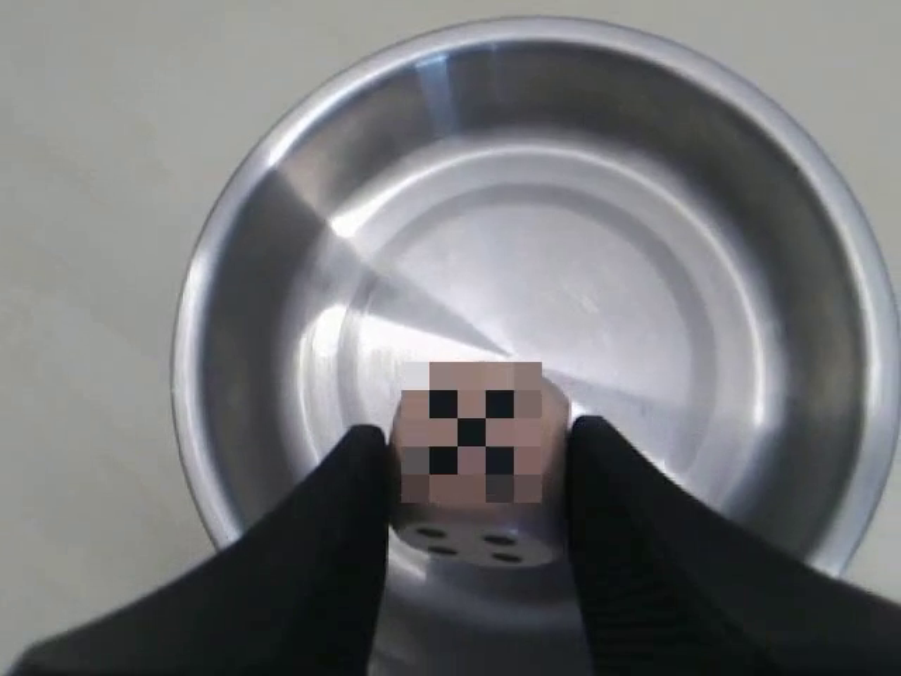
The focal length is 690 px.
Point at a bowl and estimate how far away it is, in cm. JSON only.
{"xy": [570, 196], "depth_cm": 22.3}
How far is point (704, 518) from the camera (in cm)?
8.2
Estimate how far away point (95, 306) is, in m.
0.24
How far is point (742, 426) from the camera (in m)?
0.20
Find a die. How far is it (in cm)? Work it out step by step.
Location: (480, 426)
Endpoints: (399, 460), (564, 466)
Apparent size = sqrt((564 - 399)**2 + (466 - 460)**2) = 165 px
Real size ~ 2.6 cm
Depth = focal length * real size / apparent size = 690 * 2.6 / 165 = 10.9 cm
